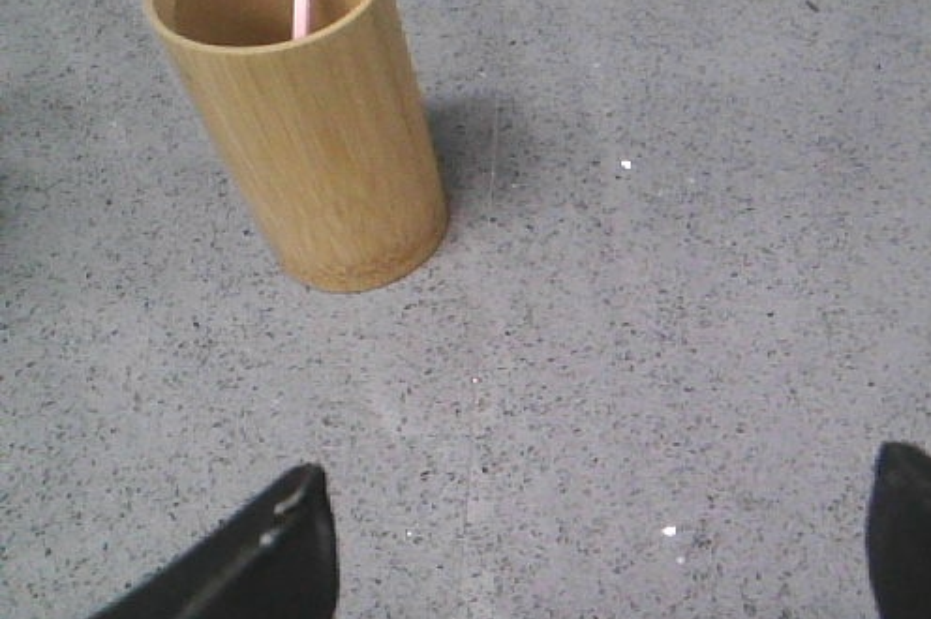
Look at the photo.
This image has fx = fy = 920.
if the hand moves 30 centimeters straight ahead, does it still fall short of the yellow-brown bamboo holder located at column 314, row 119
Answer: no
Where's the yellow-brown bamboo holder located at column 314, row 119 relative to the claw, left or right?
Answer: left
